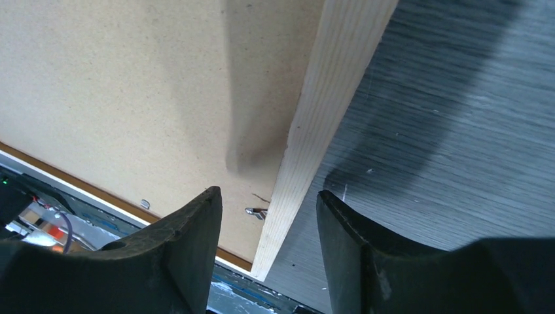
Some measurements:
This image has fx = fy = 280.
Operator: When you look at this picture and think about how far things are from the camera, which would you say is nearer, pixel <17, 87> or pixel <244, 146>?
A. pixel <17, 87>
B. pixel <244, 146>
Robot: B.
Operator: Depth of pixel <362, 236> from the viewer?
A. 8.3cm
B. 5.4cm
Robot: A.
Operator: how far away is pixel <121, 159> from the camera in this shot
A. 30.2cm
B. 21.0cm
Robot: B.
